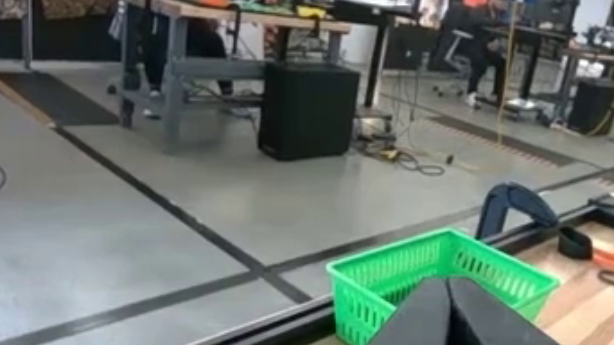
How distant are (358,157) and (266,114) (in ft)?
2.274

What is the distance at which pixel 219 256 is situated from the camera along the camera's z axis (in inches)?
96.26

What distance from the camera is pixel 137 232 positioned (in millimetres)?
2568

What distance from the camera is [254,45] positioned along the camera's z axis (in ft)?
14.884

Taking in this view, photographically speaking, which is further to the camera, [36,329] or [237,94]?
[237,94]

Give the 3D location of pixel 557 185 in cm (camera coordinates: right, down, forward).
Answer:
(175.4, 9.1, 387.1)

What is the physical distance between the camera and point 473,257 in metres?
0.472

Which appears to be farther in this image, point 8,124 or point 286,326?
point 8,124

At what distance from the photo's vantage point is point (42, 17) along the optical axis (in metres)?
4.774

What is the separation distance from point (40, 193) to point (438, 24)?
11.628ft

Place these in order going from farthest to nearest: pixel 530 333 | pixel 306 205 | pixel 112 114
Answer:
pixel 112 114 > pixel 306 205 > pixel 530 333

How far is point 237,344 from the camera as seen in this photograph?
37.4 cm

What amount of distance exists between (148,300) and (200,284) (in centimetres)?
20.6

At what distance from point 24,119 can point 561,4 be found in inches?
163.87

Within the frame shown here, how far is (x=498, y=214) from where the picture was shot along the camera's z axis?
27.67 inches

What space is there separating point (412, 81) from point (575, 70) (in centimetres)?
152.0

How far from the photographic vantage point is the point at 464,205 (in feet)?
11.100

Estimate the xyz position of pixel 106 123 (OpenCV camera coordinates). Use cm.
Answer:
(-126.4, -31.0, 400.4)

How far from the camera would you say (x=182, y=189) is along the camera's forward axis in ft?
10.187

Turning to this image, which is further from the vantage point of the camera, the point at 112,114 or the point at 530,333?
the point at 112,114

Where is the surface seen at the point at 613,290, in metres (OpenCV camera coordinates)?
(0.309, 0.119, 0.544)

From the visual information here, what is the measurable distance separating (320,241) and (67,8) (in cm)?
323.4

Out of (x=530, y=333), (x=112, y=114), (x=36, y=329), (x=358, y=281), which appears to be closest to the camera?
(x=530, y=333)
